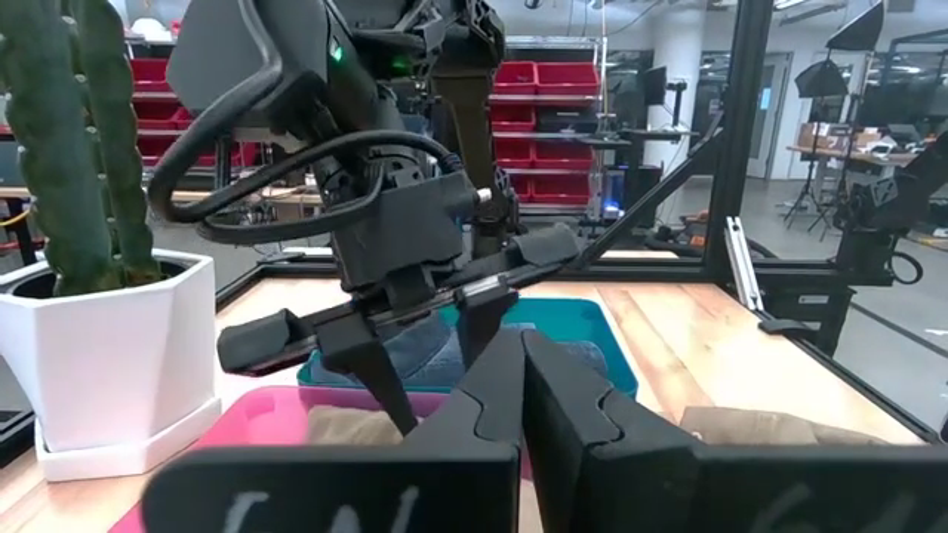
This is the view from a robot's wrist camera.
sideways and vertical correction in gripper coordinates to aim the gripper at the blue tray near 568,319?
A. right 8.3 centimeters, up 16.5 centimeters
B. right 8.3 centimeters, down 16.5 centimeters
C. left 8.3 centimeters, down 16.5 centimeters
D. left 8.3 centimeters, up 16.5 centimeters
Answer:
B. right 8.3 centimeters, down 16.5 centimeters
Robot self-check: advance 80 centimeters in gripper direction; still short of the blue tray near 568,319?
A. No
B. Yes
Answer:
A. No
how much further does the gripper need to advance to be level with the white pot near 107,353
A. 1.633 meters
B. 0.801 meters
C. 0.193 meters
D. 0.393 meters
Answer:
C. 0.193 meters
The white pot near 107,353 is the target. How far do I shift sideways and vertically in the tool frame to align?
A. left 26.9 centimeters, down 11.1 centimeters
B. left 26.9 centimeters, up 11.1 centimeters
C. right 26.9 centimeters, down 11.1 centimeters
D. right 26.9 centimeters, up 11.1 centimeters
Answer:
A. left 26.9 centimeters, down 11.1 centimeters
